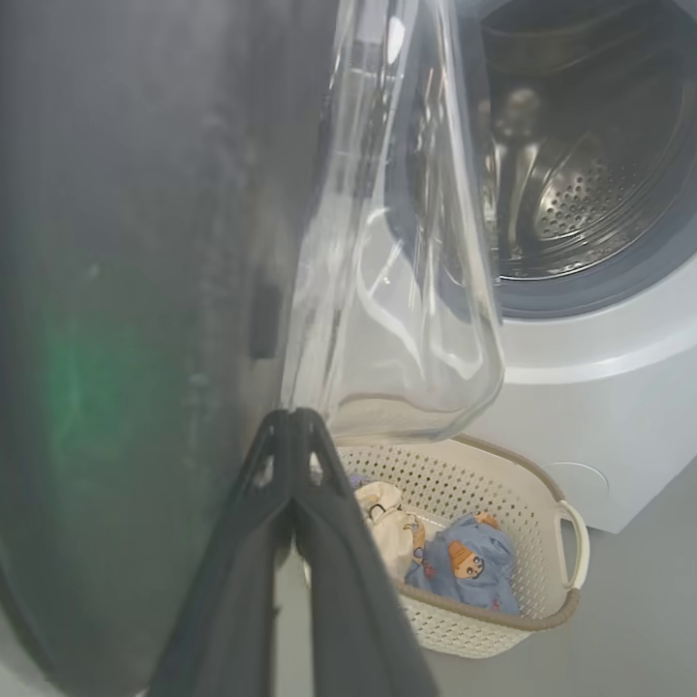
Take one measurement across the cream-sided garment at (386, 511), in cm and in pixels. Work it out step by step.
True span ≈ 9.7 cm
Opposite edges: (372, 482), (413, 563)
Span in pixels = √((413 - 372)² + (563 - 482)²) = 91 px
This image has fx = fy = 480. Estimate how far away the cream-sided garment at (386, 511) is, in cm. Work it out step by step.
Distance from the camera = focal length · true span / span in pixels = 480 · 9.7 / 91 = 51.2 cm
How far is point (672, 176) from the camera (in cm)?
43.0
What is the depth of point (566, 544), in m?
0.658
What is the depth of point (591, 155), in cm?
46.1
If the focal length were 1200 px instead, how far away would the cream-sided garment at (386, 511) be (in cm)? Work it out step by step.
Distance from the camera = focal length · true span / span in pixels = 1200 · 9.7 / 91 = 127.9 cm
